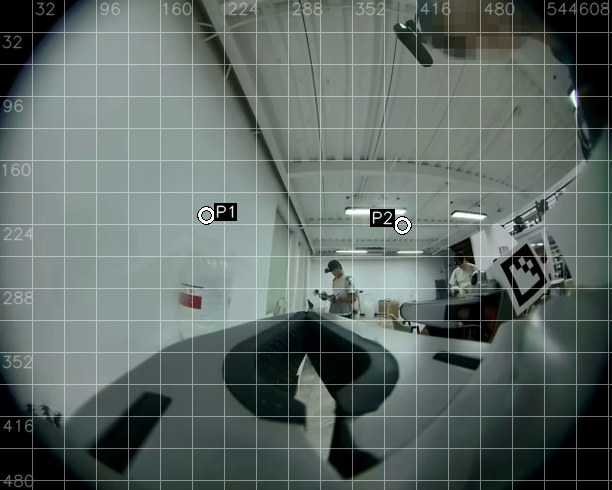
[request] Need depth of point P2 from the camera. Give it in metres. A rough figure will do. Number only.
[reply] 3.5
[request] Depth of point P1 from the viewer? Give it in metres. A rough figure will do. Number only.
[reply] 0.8
